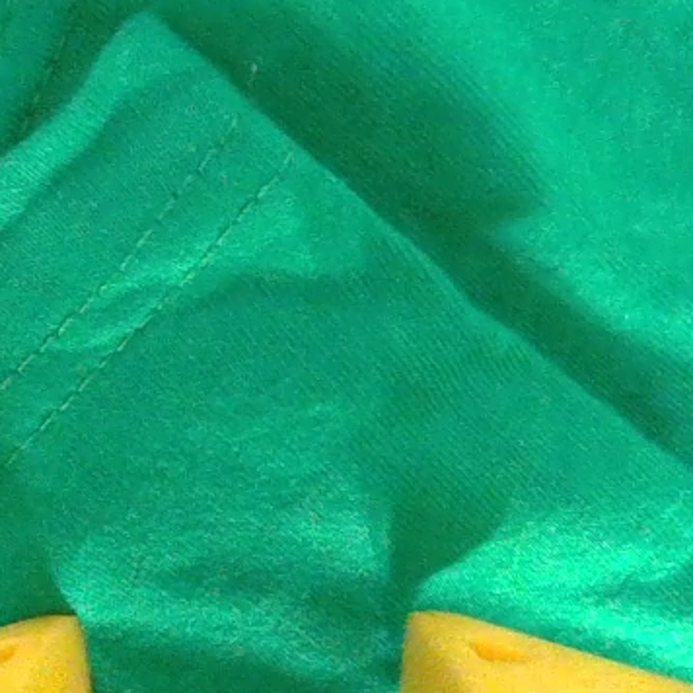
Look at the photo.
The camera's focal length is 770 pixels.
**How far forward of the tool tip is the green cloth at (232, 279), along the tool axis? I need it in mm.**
12

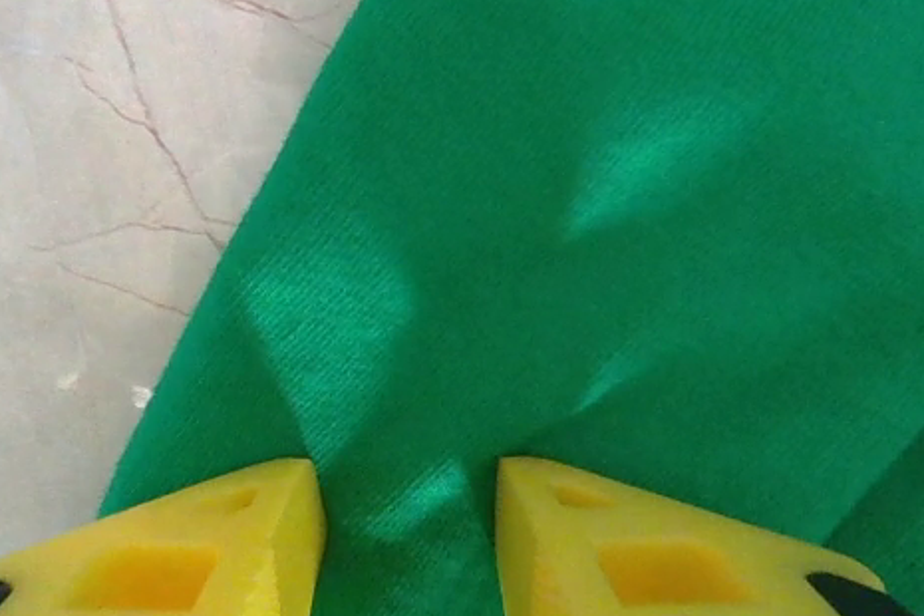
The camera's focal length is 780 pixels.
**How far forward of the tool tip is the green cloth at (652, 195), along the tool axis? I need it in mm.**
7

